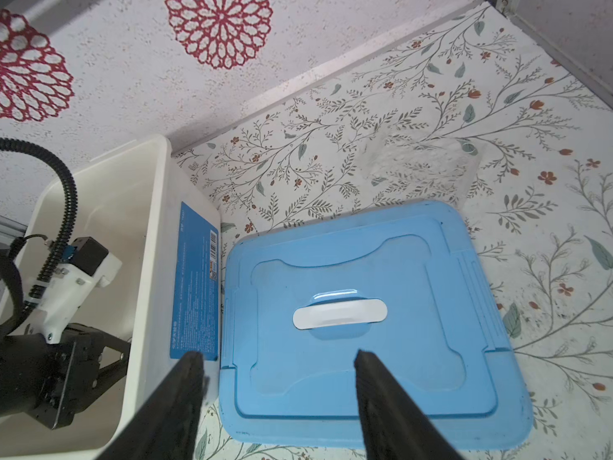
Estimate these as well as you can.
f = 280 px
If the left side of the image is trimmed away right up to the gripper, is the blue lid located at <391, 262> removed?
No.
If a push sent the blue label located at <194, 323> sliding toward the blue lid located at <391, 262>, which direction would it head from the camera's viewpoint, right or left?
Right.
